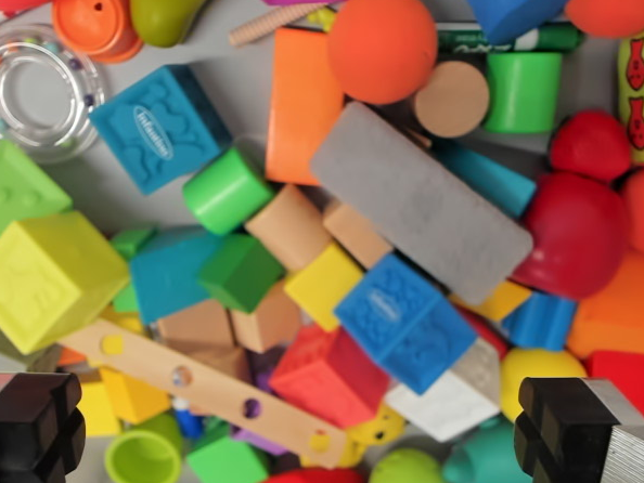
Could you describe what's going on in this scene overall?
A jumble of colourful toys, mostly blocks, balls and cylinders, is spread over a grey surface. Some pieces are plain wood, while others are bright red, blue, green, yellow or orange. Two dark gripper fingers reach in from the lower left and right edges.

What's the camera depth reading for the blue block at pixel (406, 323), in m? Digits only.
0.304

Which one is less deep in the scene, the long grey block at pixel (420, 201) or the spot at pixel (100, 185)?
long grey block

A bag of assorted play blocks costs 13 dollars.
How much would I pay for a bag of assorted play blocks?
13 dollars

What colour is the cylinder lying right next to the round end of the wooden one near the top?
That cylinder is green.

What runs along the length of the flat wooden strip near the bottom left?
A row of round holes

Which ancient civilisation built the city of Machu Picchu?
Machu Picchu was built by the Inca.

